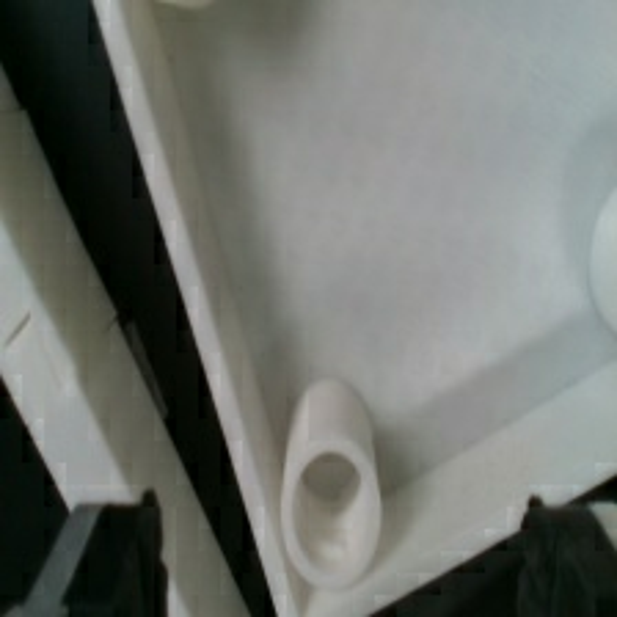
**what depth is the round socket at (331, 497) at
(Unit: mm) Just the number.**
171

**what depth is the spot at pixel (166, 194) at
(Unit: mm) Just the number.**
125

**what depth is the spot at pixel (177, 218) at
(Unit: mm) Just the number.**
126

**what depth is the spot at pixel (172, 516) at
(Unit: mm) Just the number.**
159

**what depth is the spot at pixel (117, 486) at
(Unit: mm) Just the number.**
144

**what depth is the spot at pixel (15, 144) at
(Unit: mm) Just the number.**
139

